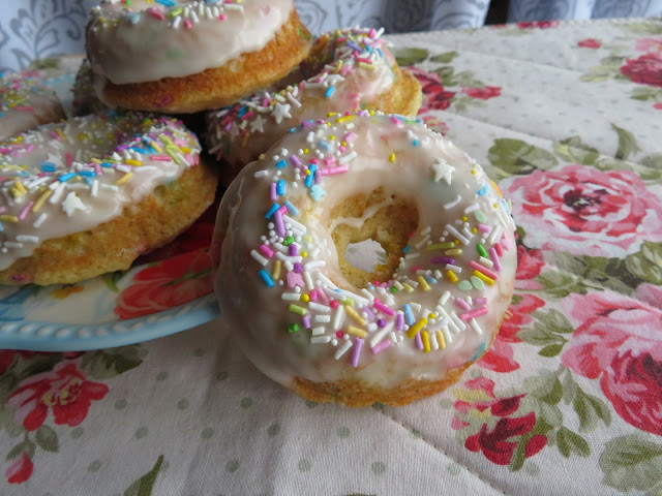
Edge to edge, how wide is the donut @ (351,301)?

around 8.0 centimetres

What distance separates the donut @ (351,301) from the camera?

around 19.1 centimetres

